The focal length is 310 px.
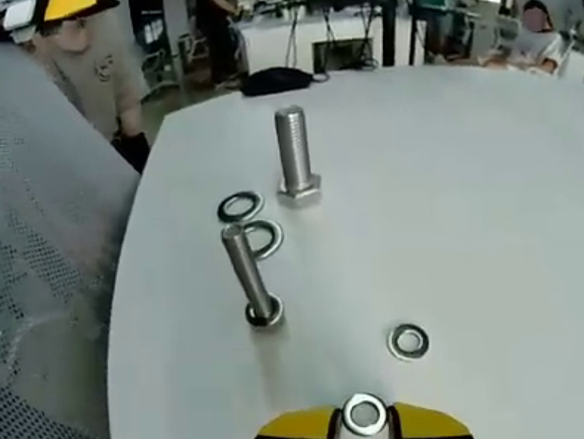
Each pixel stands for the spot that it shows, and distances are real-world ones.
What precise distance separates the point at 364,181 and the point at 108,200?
0.826ft

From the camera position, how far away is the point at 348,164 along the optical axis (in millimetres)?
261

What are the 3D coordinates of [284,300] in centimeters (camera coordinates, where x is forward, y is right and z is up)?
(16.4, -0.4, -4.3)

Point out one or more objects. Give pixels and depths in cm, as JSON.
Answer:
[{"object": "white table", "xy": [566, 253], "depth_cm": 15.1}, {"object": "small steel washer", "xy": [364, 414], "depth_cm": 11.0}]

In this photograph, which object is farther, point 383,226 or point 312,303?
point 383,226

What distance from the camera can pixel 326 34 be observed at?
1767mm

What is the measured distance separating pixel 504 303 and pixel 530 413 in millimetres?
64

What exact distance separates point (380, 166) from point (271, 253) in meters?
0.124

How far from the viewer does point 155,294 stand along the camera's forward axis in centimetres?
18.4

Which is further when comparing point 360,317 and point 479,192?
point 479,192

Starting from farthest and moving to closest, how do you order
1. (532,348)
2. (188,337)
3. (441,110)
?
(441,110)
(188,337)
(532,348)

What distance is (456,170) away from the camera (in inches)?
9.32

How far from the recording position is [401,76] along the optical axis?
0.479 metres

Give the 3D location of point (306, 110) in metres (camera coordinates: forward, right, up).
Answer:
(0.381, 0.014, 0.139)

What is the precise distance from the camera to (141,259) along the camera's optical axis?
213mm

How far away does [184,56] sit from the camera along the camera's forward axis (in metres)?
4.011

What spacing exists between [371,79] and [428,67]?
0.169 m

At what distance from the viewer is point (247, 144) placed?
1.067ft
